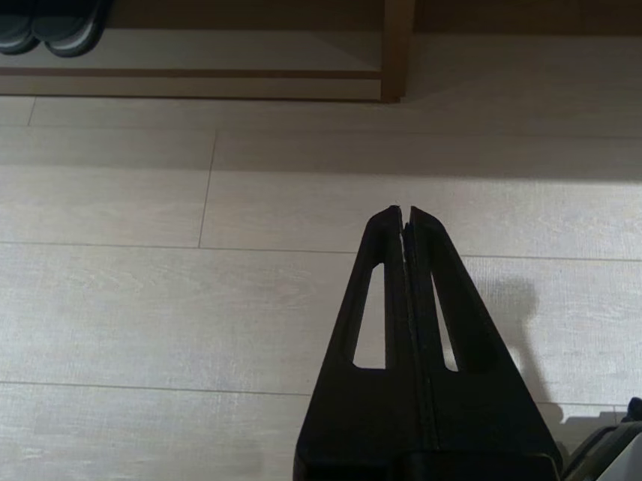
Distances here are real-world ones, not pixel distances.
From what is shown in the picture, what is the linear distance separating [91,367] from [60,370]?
1.67 inches

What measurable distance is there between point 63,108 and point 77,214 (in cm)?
19.5

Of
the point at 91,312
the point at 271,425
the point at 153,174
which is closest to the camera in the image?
the point at 271,425

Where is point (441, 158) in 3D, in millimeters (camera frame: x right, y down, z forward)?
(185, -126, 731)

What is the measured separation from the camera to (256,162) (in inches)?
29.92

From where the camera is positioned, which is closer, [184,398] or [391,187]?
[184,398]

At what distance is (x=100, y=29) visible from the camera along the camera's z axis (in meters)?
0.766

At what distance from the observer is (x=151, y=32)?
764 mm

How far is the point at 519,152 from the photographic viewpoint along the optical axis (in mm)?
720

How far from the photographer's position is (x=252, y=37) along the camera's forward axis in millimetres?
743

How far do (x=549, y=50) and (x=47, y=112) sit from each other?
2.708 feet

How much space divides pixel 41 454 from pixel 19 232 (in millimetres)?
320

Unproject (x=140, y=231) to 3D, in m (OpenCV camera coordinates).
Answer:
(-0.264, -0.014, 0.742)

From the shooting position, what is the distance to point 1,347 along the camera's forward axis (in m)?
0.705

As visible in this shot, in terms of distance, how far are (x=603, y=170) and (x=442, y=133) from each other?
0.248m

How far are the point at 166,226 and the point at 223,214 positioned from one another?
8.6 centimetres

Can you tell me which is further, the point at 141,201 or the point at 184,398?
the point at 141,201

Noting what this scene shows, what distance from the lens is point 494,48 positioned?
30.73 inches

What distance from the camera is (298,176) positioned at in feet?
2.446

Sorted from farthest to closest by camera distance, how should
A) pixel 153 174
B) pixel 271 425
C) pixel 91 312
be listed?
pixel 153 174, pixel 91 312, pixel 271 425

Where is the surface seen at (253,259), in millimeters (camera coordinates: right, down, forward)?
(-95, 26, 711)

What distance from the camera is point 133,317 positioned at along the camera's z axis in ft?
2.301

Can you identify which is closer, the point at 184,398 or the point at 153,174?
the point at 184,398
